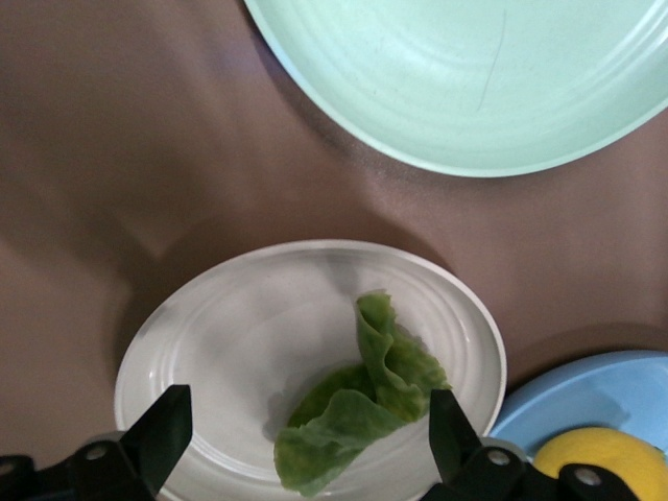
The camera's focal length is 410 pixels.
Going by the picture, should the lemon @ (611, 449) be shifted right or left to make it less off-centre?
(A) right
(B) left
B
If this photo were mirrored horizontally, on which side of the gripper would the lemon @ (611, 449) appear, right or left?
(A) right
(B) left
B
